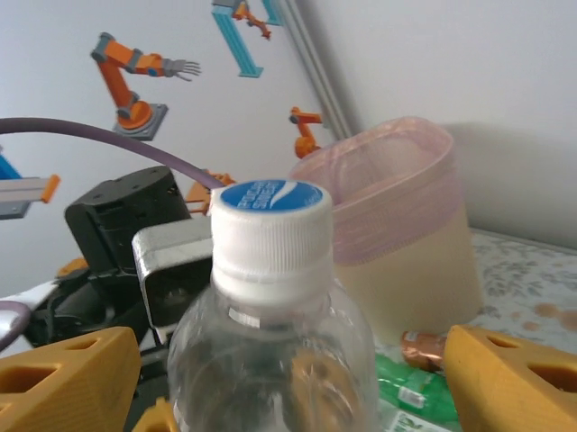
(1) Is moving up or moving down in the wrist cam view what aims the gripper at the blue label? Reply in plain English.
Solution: For pointing at the blue label, the required shift in the wrist image is up.
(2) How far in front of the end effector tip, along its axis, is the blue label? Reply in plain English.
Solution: The forward offset of the blue label from the gripper's fingertips along the tool axis is 12 millimetres.
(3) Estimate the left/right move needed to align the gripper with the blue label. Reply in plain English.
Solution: Laterally, the blue label lies away from the gripper tips by 6 millimetres to the left.
